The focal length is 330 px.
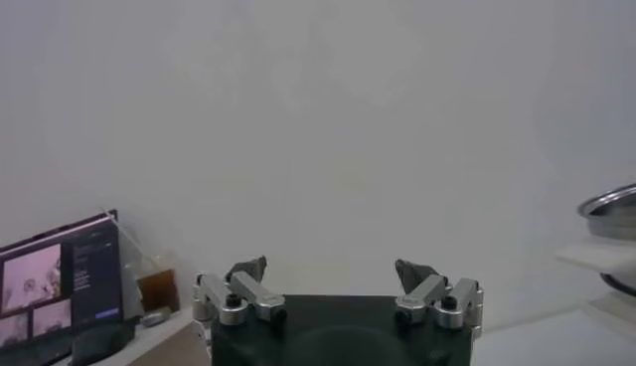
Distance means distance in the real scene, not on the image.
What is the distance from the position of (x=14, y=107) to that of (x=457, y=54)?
43.00 inches

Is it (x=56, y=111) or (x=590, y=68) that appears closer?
(x=590, y=68)

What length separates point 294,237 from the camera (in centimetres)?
70.1

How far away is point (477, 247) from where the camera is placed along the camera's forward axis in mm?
629

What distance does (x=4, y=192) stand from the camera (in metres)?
0.855

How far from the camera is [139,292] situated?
68.5 cm

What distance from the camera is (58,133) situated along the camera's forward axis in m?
0.827

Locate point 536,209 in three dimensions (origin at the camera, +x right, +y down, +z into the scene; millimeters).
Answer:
(411, 39, 613)

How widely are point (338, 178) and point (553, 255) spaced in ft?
1.398

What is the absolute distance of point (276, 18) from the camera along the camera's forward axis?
0.713 m

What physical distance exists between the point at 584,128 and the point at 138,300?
99.0 cm

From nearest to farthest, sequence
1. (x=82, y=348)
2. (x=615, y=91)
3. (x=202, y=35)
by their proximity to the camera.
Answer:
(x=82, y=348)
(x=615, y=91)
(x=202, y=35)

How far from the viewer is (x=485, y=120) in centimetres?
63.6

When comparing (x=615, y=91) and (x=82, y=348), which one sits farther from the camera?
(x=615, y=91)

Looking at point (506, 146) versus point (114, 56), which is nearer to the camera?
point (506, 146)

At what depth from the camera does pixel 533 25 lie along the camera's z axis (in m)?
0.625

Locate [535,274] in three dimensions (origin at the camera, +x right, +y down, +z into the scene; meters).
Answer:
(0.404, 0.161, 0.605)

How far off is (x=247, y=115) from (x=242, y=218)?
8.93 inches

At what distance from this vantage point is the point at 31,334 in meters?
0.760

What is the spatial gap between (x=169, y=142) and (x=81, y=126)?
253 millimetres

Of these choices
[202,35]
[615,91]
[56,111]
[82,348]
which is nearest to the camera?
[82,348]

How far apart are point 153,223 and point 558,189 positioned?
85.9 centimetres

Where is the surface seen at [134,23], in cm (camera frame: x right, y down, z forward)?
(-44.2, -39.6, 78.2)
